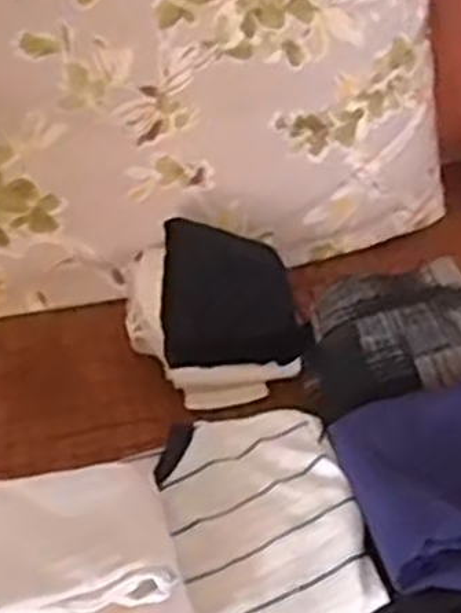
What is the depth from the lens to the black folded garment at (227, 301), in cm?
82.1
